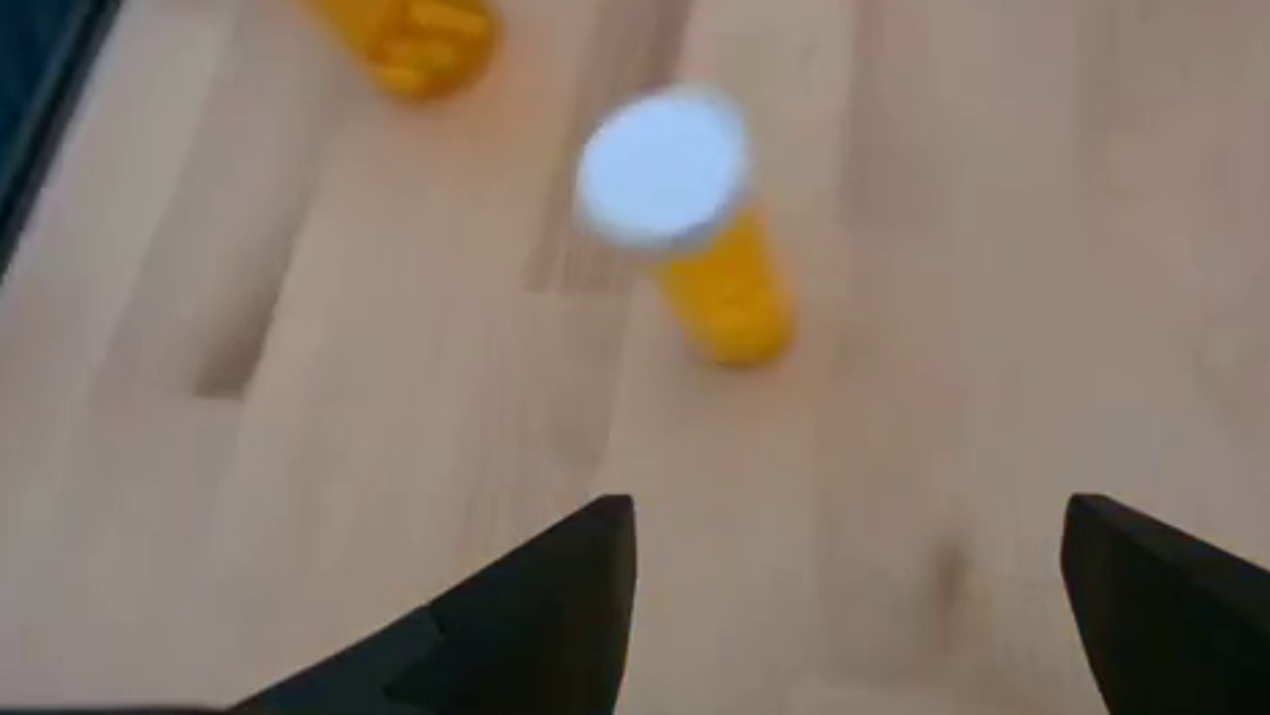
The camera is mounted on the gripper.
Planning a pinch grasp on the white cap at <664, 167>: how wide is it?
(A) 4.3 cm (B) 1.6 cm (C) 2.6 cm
C
